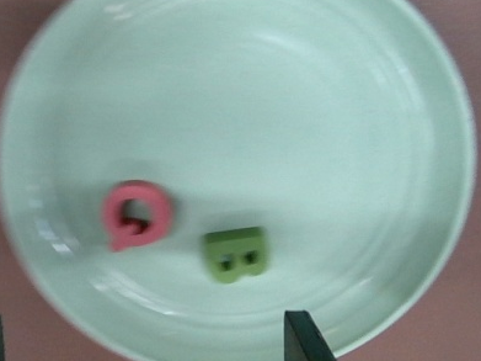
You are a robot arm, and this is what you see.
### State the lateral offset of the mint green plate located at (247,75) with respect to the gripper tips.
Options: right 1.7 in | left 1.7 in
right 1.7 in

### What advance is still needed to bring the fingertips level with the mint green plate?
Options: 1.0 in | 2.1 in | 0.5 in
2.1 in

### wrist camera: gripper needs up or down to point at the mint green plate?
Options: up | down
up

